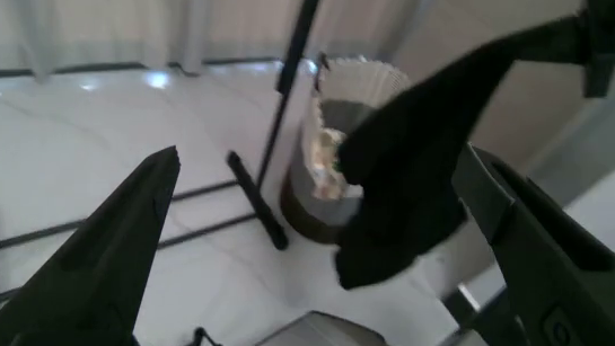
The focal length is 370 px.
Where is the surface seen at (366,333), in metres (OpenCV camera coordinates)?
(0.116, 0.319, 0.740)

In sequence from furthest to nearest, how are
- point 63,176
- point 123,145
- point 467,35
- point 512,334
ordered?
point 467,35 > point 123,145 > point 63,176 > point 512,334

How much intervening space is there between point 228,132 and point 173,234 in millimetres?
497

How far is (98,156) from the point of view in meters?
1.13

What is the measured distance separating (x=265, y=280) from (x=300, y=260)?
0.13 metres

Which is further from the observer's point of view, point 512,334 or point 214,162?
point 214,162

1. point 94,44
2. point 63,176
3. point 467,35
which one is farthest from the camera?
point 467,35

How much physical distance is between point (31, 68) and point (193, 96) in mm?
569

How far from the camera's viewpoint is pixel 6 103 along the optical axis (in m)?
1.16

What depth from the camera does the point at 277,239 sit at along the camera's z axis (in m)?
1.10

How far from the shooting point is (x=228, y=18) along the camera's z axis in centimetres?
152.4

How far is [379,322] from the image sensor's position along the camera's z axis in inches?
41.02

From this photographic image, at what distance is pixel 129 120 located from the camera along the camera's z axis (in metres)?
1.28

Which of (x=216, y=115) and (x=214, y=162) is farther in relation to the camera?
(x=216, y=115)

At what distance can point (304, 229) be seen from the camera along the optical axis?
1.12 m

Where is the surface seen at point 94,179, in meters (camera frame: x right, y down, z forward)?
(-0.642, 0.021, 1.069)

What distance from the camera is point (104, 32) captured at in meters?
1.33

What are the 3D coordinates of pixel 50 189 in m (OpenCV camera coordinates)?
(-0.731, 0.049, 1.001)

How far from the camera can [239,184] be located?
3.999ft

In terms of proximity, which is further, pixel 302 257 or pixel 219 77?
pixel 219 77

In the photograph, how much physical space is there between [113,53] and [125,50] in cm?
4.8

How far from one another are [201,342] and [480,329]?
1.984ft

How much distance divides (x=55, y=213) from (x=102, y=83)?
0.61 m
